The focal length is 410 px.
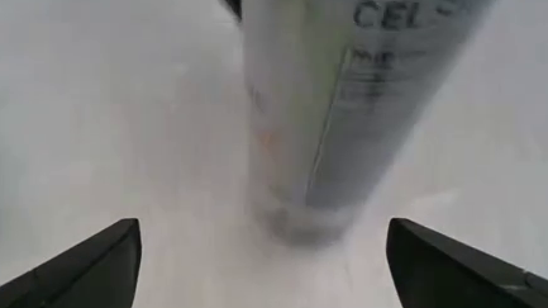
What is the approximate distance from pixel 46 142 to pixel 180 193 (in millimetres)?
87

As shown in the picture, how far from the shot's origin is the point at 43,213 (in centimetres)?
20.4

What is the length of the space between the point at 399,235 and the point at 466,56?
0.634 ft

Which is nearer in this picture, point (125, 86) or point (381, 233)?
point (381, 233)

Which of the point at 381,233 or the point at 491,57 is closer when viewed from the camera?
the point at 381,233

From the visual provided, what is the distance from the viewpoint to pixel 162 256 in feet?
0.643

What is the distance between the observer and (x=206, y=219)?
206mm

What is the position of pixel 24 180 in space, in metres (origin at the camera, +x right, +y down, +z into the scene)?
(-0.138, 0.014, 0.212)

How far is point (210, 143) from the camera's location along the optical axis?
0.744ft

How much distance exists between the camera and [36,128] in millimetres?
228

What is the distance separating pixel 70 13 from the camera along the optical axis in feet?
0.893

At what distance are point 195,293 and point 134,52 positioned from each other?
0.513 feet

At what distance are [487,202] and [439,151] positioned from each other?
0.112ft

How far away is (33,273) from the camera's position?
67 mm

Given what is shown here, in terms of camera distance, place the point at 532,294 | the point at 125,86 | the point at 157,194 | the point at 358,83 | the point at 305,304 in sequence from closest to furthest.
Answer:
the point at 532,294, the point at 358,83, the point at 305,304, the point at 157,194, the point at 125,86

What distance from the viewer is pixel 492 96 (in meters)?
0.246

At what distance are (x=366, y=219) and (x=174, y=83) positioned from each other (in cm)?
13.6

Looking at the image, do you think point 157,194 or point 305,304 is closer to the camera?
point 305,304

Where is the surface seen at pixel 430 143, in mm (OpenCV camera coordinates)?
(84, -5, 231)

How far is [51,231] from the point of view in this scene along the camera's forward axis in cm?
20.0

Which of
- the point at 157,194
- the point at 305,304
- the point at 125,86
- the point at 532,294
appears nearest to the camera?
the point at 532,294

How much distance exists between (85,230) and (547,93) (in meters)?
0.266

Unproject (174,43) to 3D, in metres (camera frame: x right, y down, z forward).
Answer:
(-0.065, -0.071, 0.261)
